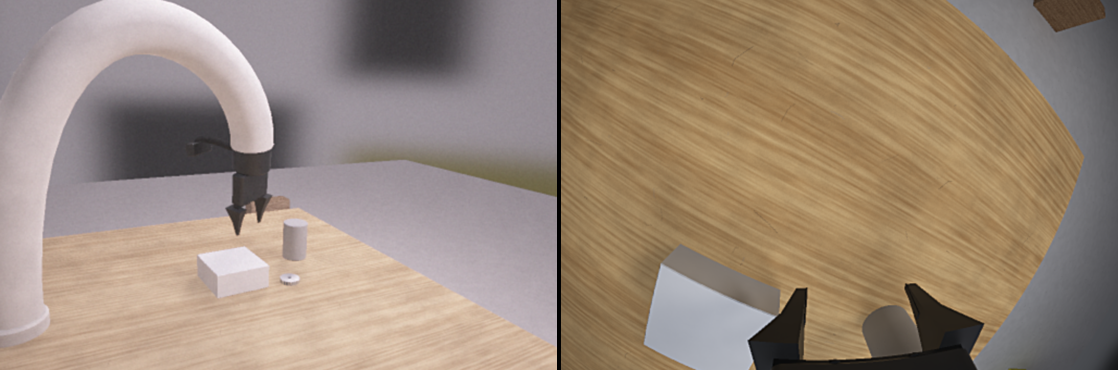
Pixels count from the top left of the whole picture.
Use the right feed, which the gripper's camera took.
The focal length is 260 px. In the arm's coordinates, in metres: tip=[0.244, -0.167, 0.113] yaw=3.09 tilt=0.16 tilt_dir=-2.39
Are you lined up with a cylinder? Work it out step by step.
Cylinder: at (890, 332)
Spot straight below the gripper: (842, 254)
Error right in the picture ≈ 0.036 m
Error up in the picture ≈ -0.058 m
Picture right, in the arm's axes = (cos(yaw), sin(yaw)) = (cos(3.09), sin(3.09)) = (-0.999, 0.052)
Picture up, in the arm's axes = (-sin(yaw), cos(yaw)) = (-0.052, -0.999)
Move = error right * picture right + error up * picture up = 0.036 * (-0.999, 0.052) + (-0.058) * (-0.052, -0.999) = (-0.033, 0.060) m
Goal = tip + move = (0.244, -0.167) + (-0.033, 0.060) = (0.211, -0.107) m
Length of the move = sqrt((-0.033)^2 + 0.060^2) = 0.068 m
Lined up (within 0.02 m)? 0.068 >= 0.02, so no
